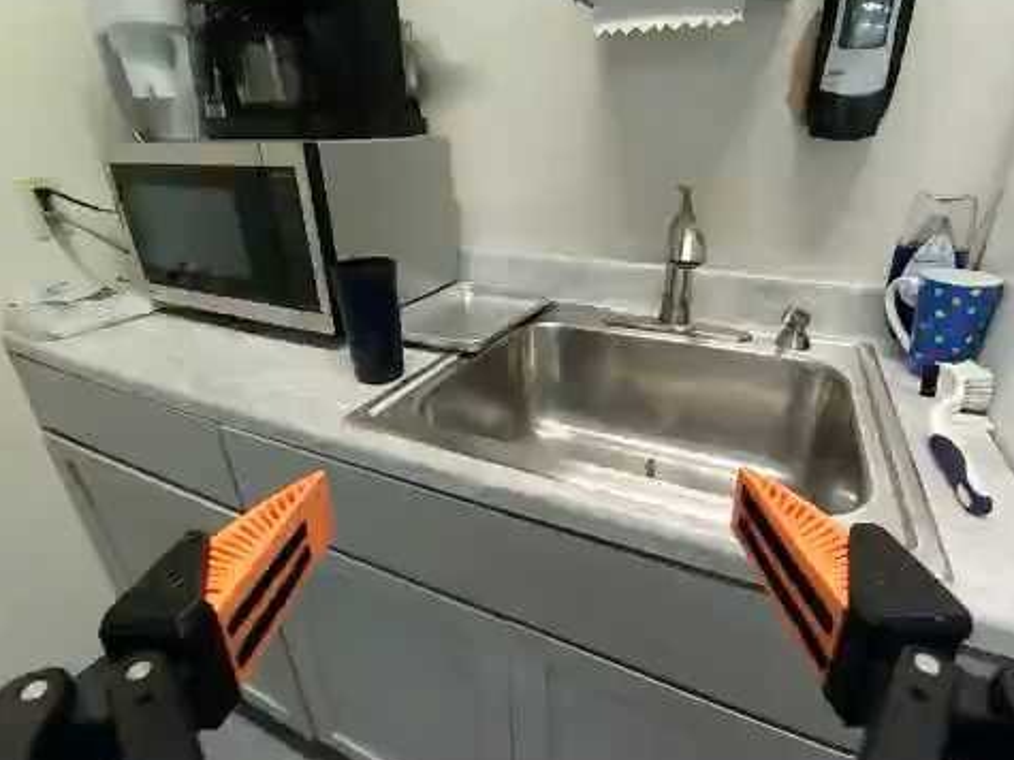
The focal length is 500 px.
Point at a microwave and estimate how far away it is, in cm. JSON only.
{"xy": [240, 225], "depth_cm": 76.4}
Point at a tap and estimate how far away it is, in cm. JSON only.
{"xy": [686, 240], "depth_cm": 63.7}
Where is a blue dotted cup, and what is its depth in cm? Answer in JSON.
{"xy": [957, 299], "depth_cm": 60.8}
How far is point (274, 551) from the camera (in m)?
0.140
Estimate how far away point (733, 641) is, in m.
0.439
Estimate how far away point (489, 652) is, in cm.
58.0
